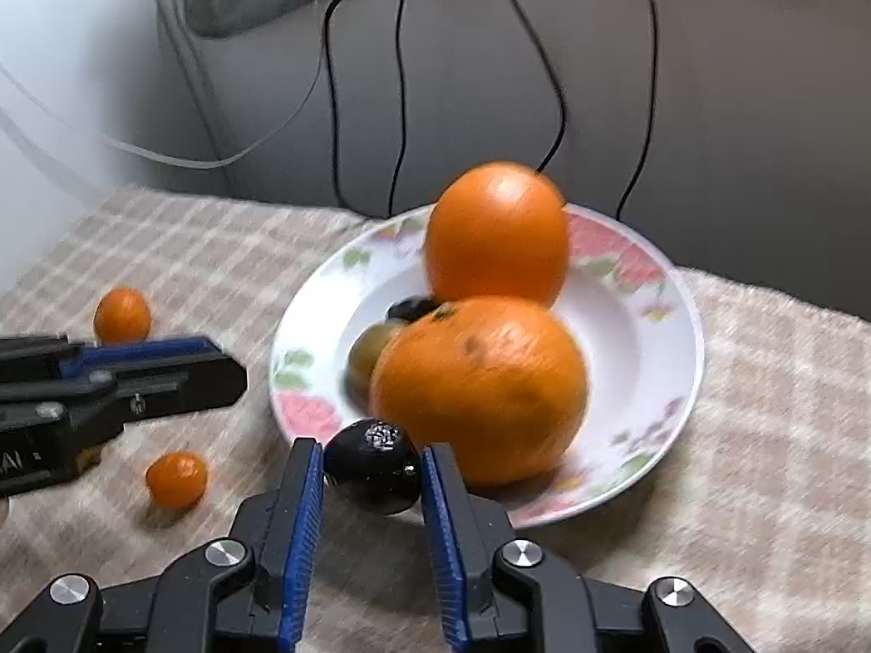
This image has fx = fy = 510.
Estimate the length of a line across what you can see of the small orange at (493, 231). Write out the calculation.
Physical size ≈ 5.9 cm
Endpoints: (427, 229), (568, 235)
Apparent size = √((568 - 427)² + (235 - 229)²) = 141 px
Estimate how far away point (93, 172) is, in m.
0.473
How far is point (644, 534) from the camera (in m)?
0.152
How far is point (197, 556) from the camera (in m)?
0.075
